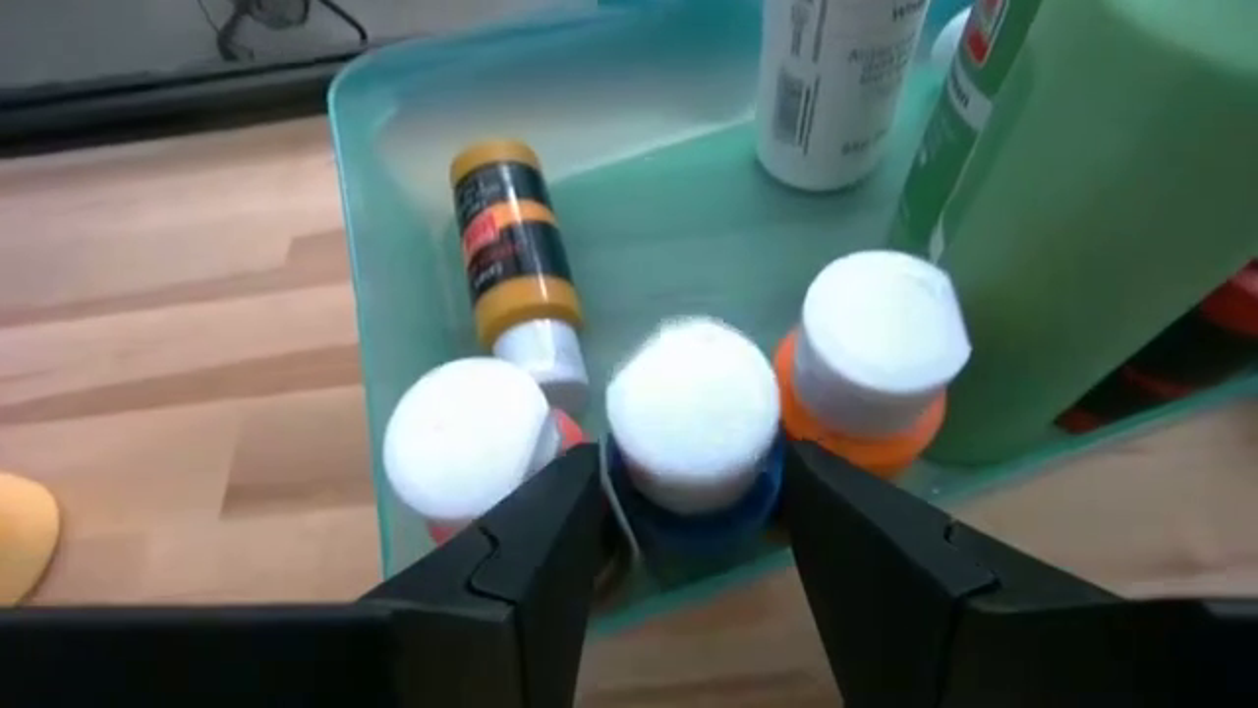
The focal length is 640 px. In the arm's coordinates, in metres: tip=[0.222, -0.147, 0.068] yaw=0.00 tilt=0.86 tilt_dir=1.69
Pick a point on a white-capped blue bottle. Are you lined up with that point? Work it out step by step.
White-capped blue bottle: at (686, 425)
Going straight down, the gripper lands at: (703, 461)
Offset right in the image ~ -0.002 m
Offset up in the image ~ 0.000 m
Image right, in the arm's axes = (cos(yaw), sin(yaw)) = (cos(0.00), sin(0.00)) = (1.000, 0.000)
Image up, in the arm's axes = (-sin(yaw), cos(yaw)) = (0.000, 1.000)
Move = offset right * image right + offset up * image up = -0.002 * (1.000, 0.000) + 0.000 * (0.000, 1.000) = (-0.002, 0.000) m
New position = tip + move = (0.222, -0.147) + (-0.002, 0.000) = (0.220, -0.147) m
Distance to move = sqrt((-0.002)**2 + 0.000**2) = 0.002 m
Lined up (within 0.02 m)? 0.002 < 0.02, so yes
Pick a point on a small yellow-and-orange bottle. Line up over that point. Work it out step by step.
Small yellow-and-orange bottle: at (510, 248)
Going straight down, the gripper lands at: (703, 461)
Offset right in the image ~ -0.060 m
Offset up in the image ~ 0.089 m
Image right, in the arm's axes = (cos(yaw), sin(yaw)) = (cos(0.00), sin(0.00)) = (1.000, 0.000)
Image up, in the arm's axes = (-sin(yaw), cos(yaw)) = (0.000, 1.000)
Move = offset right * image right + offset up * image up = -0.060 * (1.000, 0.000) + 0.089 * (0.000, 1.000) = (-0.060, 0.089) m
New position = tip + move = (0.222, -0.147) + (-0.060, 0.089) = (0.162, -0.058) m
Distance to move = sqrt((-0.060)**2 + 0.089**2) = 0.107 m
Lined up before the move (within 0.02 m)? 0.107 >= 0.02, so no
